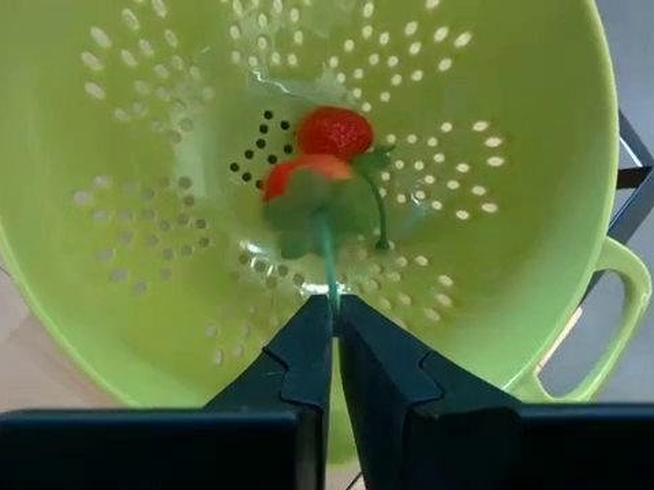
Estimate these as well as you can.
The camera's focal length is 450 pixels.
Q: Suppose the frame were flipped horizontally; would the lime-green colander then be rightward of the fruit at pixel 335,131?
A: Yes.
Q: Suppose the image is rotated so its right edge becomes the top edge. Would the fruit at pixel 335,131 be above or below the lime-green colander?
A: Above.
